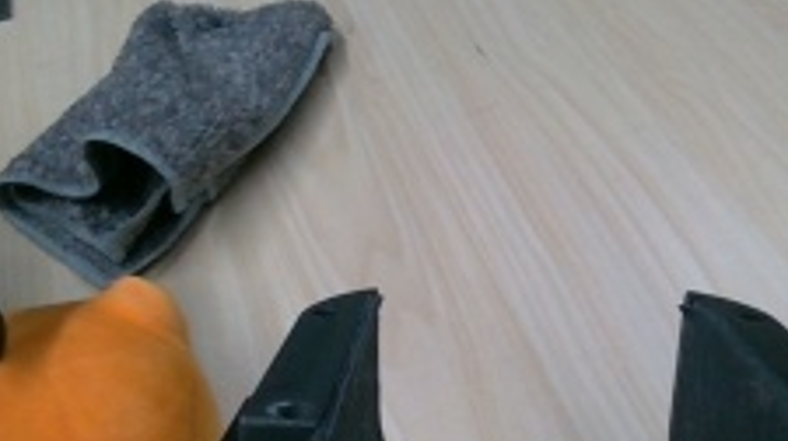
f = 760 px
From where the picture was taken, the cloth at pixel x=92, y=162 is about 333 millimeters away.
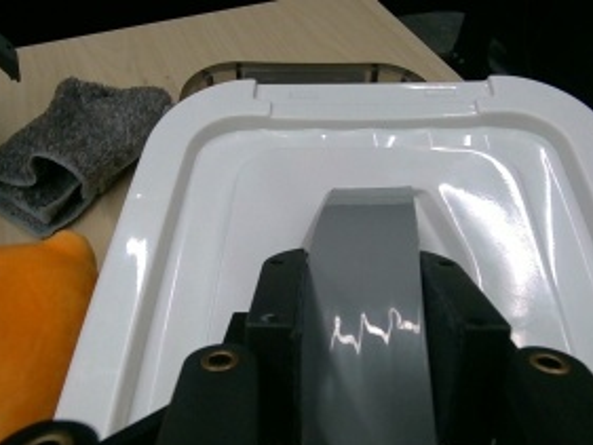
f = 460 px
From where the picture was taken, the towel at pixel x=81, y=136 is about 366 millimeters away.
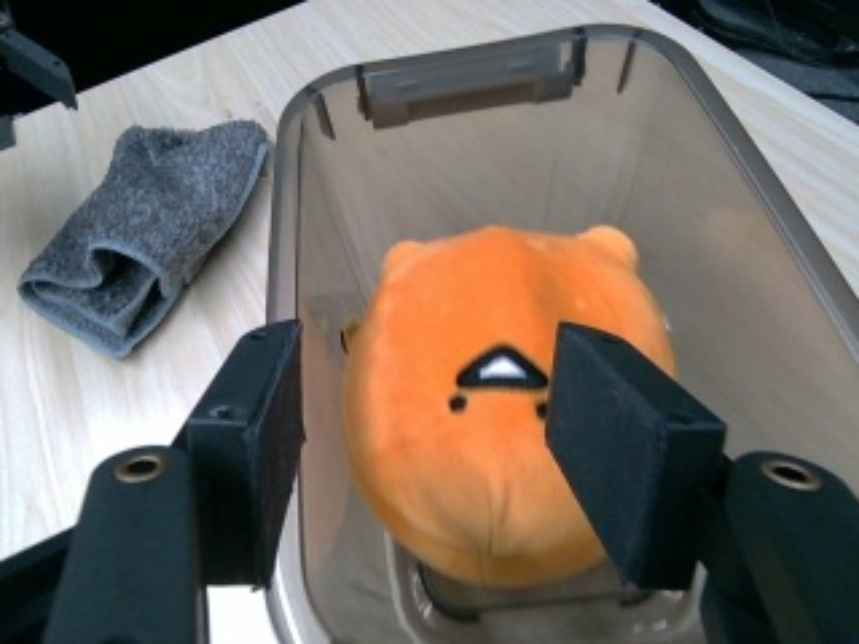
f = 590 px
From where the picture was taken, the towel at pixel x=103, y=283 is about 362 millimeters away.
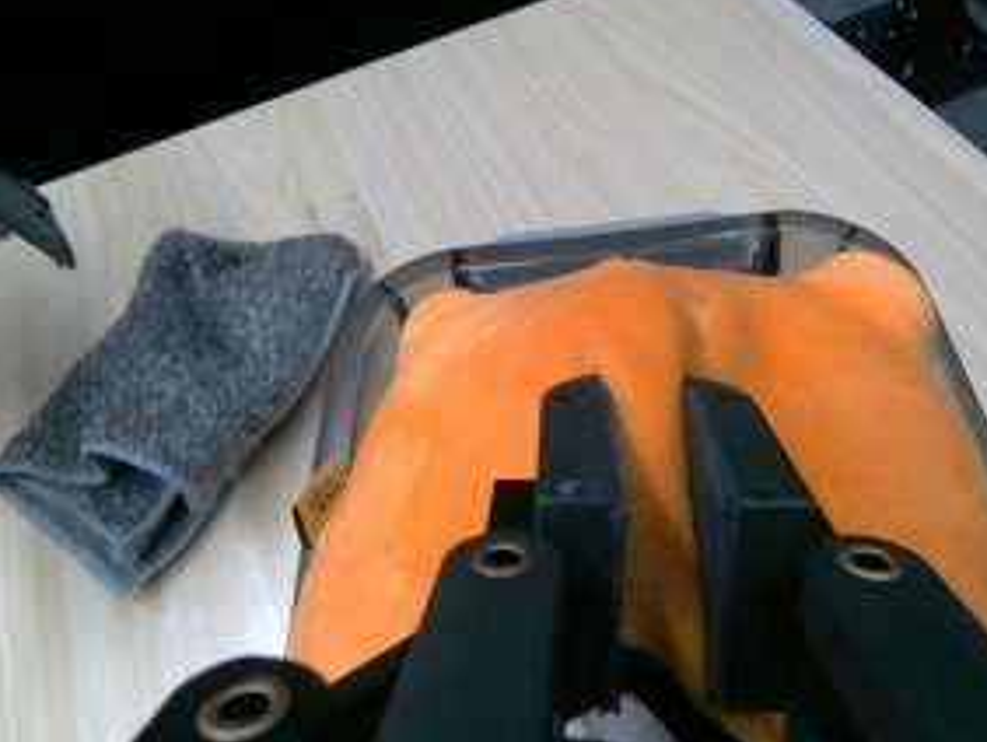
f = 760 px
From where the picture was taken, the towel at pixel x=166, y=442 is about 290 millimeters away.
